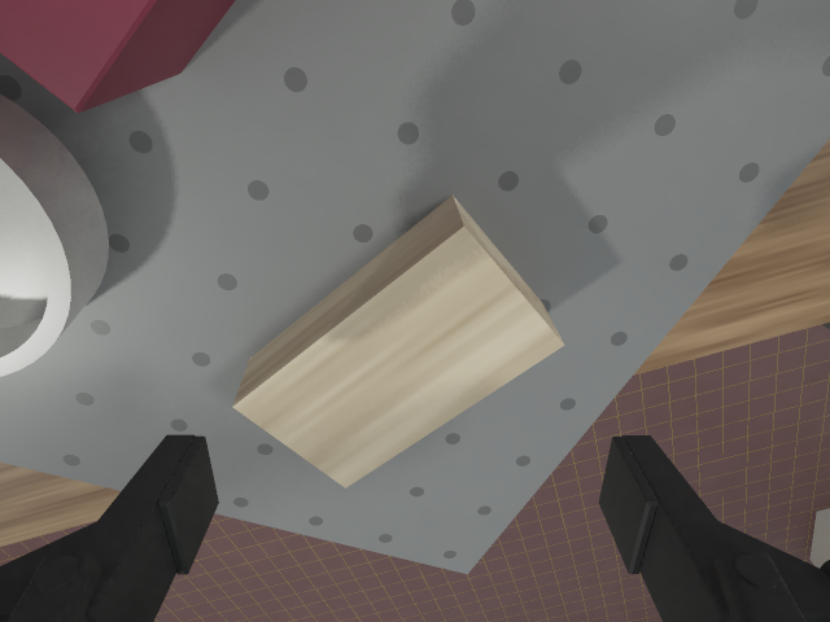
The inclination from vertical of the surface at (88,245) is 3°.
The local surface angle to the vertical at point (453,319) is 90°.
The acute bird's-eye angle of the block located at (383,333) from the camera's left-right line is 40°.
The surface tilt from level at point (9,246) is 0°.
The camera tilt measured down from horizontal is 59°.
